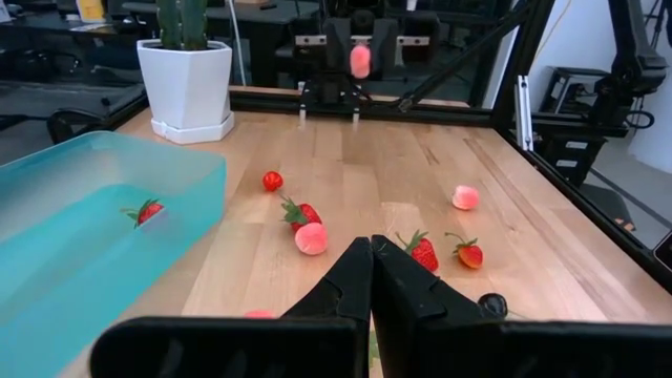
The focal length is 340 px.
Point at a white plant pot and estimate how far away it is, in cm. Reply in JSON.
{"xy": [185, 75], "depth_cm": 48.5}
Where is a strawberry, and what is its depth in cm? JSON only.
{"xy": [301, 215], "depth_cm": 37.0}
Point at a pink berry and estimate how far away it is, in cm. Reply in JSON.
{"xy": [311, 234], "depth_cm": 34.4}
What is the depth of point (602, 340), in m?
0.034
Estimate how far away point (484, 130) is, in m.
0.713
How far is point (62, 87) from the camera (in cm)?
318.4
